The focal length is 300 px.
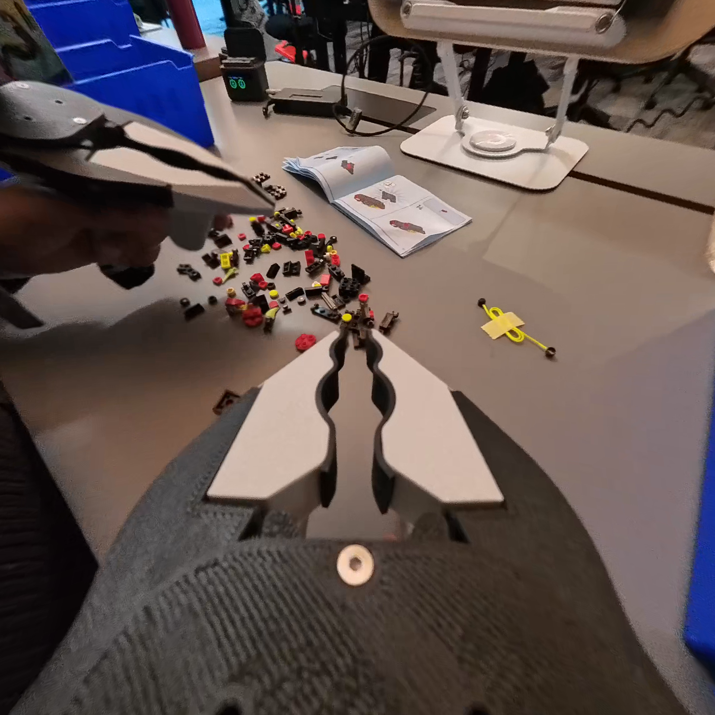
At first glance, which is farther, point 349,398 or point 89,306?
point 89,306

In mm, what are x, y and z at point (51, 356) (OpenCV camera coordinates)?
(-257, -1, 252)

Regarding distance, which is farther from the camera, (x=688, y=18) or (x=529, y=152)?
(x=529, y=152)

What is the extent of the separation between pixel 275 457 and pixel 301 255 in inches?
11.03

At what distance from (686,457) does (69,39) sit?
1042mm

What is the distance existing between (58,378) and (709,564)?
42.7cm

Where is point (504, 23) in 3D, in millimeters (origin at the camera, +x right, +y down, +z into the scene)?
(136, -308, 276)

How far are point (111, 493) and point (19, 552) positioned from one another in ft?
0.145

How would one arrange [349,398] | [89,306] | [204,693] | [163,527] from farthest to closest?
1. [89,306]
2. [349,398]
3. [163,527]
4. [204,693]

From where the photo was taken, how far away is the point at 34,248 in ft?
0.673

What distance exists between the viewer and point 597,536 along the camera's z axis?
164 millimetres

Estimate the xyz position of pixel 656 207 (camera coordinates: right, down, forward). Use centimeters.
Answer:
(33.6, -16.9, 33.7)

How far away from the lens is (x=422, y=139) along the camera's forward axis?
0.455 m

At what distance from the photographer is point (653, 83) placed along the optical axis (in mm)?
2448

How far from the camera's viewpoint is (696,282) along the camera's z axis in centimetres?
27.0

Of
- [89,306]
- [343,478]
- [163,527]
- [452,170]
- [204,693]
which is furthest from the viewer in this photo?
[452,170]

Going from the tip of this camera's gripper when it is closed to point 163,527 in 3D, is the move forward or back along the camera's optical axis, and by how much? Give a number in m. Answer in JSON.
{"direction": "back", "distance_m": 0.094}

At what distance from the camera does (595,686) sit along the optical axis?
1.52 inches

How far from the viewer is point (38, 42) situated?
14.30 inches

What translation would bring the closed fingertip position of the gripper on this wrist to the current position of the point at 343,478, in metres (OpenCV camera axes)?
(-0.009, 0.090, 0.035)

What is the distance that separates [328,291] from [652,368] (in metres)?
0.263

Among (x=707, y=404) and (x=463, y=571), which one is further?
(x=707, y=404)

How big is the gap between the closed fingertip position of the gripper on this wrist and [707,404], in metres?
0.248

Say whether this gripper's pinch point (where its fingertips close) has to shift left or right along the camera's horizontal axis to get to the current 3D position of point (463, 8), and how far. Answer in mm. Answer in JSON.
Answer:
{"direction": "right", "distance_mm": 101}

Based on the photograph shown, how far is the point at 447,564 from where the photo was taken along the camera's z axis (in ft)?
0.164

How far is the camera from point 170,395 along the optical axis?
0.743ft

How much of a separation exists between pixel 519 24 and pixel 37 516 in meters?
0.519
